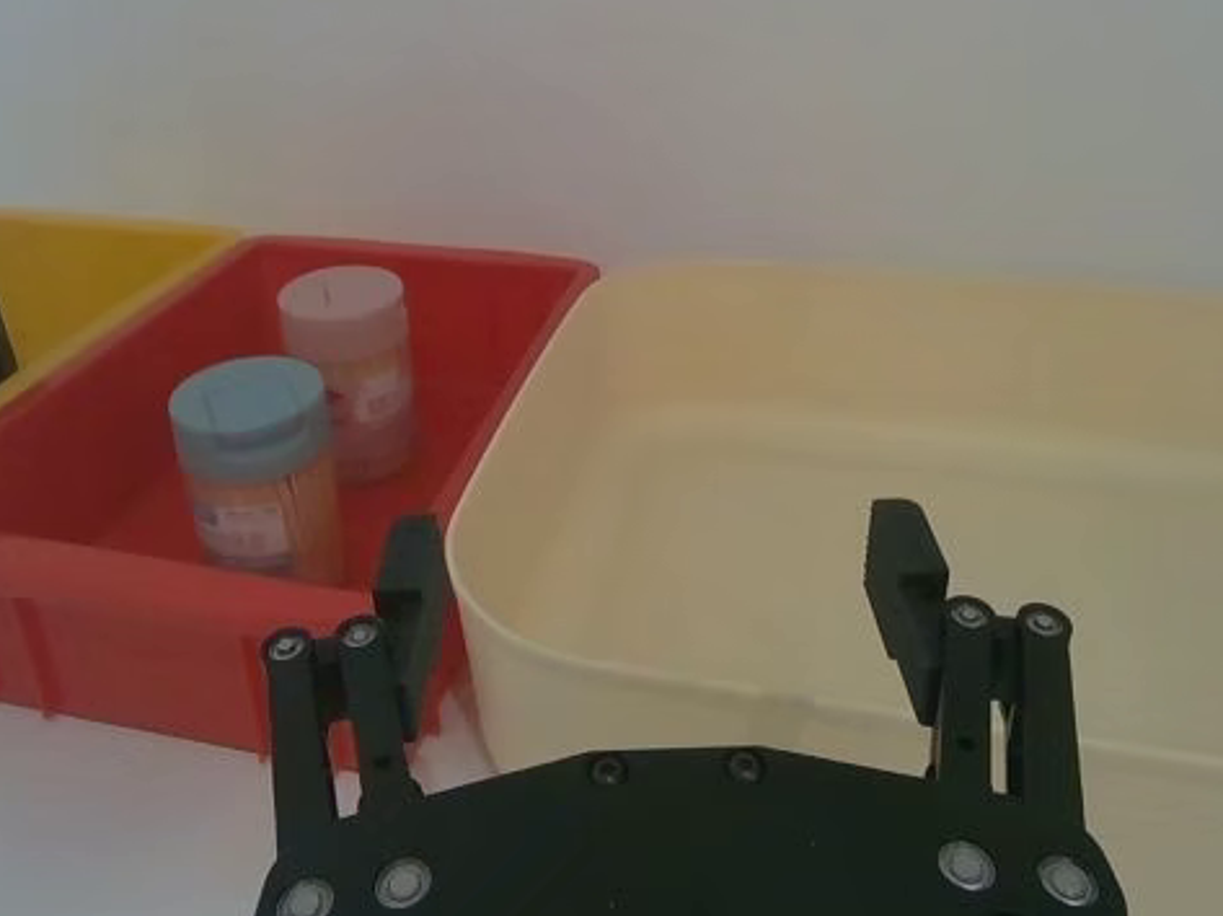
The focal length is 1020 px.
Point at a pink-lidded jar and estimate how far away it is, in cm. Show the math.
Location: (345, 309)
Edge pixels: (337, 266), (361, 480)
Size in the image = √((361 - 337)² + (480 - 266)²) = 215 px
Physical size ≈ 8.6 cm
Depth = focal length · physical size / size in the image = 1020 · 8.6 / 215 = 40.8 cm
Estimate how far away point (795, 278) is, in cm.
44.0
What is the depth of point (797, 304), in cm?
44.3
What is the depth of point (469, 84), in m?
0.50
